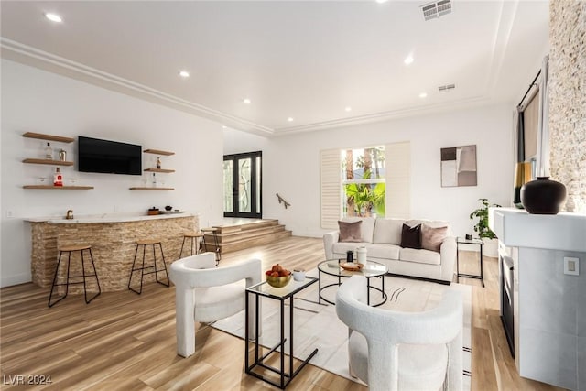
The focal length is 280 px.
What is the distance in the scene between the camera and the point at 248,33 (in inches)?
134

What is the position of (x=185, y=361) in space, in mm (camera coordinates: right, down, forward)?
(-844, 1300, 2180)

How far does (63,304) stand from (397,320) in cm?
389

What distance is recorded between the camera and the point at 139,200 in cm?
556

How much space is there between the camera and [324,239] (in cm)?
484

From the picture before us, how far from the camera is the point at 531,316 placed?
6.46 feet

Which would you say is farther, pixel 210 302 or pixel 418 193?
pixel 418 193

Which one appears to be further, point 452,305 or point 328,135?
point 328,135

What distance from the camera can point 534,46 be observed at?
3.60m

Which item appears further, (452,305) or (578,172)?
(578,172)

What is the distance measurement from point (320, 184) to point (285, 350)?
6034 mm

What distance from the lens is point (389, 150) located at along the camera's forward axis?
6.95 meters

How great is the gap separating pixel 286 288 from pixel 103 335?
1.87m

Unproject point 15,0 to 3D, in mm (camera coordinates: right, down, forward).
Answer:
(-2833, -1989, 2834)

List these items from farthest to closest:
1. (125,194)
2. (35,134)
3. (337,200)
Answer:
(337,200) → (125,194) → (35,134)

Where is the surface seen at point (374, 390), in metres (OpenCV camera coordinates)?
(0.39, 0.94, 1.34)

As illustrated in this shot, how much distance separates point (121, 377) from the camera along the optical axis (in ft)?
6.52

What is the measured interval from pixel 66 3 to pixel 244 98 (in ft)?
10.2

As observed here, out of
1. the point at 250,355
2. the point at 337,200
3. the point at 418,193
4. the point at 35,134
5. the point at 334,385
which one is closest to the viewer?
the point at 334,385

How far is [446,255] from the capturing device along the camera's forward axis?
154 inches

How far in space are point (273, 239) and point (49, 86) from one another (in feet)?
18.1

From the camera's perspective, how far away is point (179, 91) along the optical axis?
525 centimetres

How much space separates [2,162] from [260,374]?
466cm
